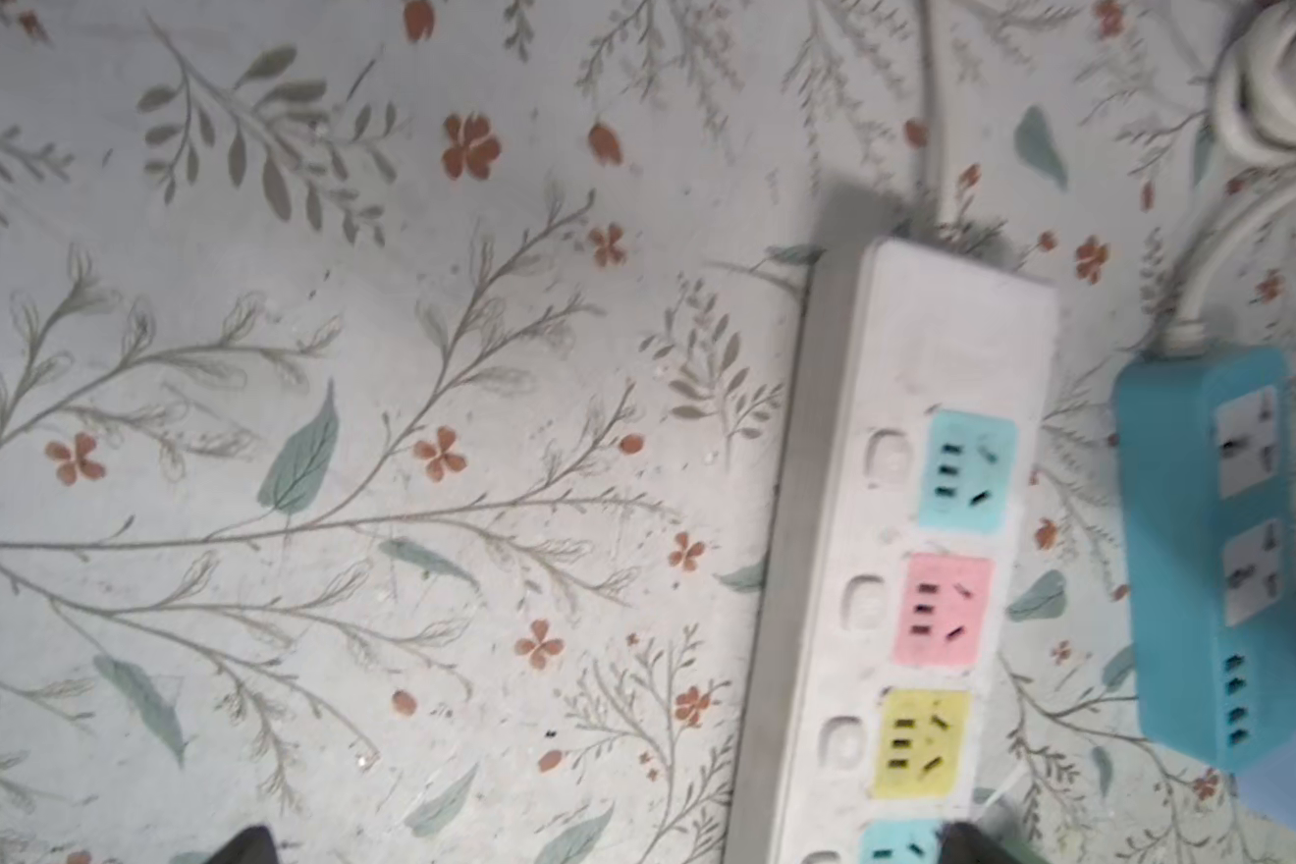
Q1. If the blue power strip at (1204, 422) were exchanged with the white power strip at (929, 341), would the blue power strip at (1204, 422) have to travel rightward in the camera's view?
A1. no

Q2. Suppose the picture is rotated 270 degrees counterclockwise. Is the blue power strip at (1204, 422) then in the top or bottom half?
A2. bottom

